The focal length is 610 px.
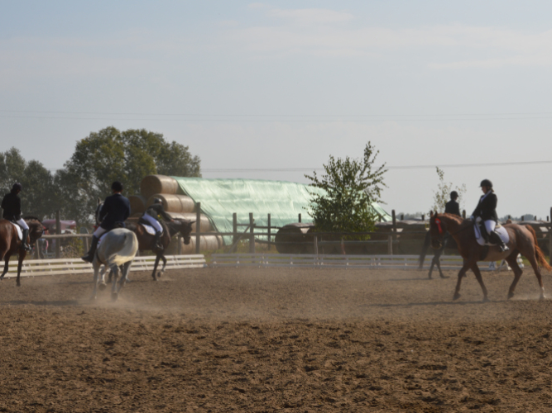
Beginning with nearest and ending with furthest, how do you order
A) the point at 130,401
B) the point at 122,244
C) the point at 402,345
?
1. the point at 130,401
2. the point at 402,345
3. the point at 122,244

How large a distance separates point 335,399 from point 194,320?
5222 millimetres

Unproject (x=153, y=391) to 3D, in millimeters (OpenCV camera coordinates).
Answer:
(-1185, 1791, 5906)

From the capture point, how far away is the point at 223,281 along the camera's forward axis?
707 inches

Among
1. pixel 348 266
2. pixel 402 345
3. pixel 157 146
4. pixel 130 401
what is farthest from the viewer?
pixel 157 146

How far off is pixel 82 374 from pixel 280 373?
2.14m

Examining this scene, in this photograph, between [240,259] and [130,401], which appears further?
[240,259]

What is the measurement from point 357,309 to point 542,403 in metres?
6.42

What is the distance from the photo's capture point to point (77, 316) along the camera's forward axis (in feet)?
34.9

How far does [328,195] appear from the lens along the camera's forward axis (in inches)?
1119

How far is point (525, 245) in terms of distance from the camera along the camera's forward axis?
12.7 m

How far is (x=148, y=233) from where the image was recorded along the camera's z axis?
1732 cm

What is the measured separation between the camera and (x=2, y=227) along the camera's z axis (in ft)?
49.0

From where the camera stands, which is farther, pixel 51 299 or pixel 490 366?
pixel 51 299

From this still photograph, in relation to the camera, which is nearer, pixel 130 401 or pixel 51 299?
pixel 130 401

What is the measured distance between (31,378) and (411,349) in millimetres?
4351

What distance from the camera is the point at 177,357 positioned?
290 inches

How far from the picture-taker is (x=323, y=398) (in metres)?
5.49

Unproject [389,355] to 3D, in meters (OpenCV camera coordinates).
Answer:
(1.34, 1.76, 7.15)

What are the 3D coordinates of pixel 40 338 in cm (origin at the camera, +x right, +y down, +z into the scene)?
(-332, 186, 862)

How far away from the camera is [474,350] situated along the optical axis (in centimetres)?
728

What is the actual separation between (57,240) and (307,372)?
19.7 meters

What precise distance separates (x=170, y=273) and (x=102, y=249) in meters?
8.35
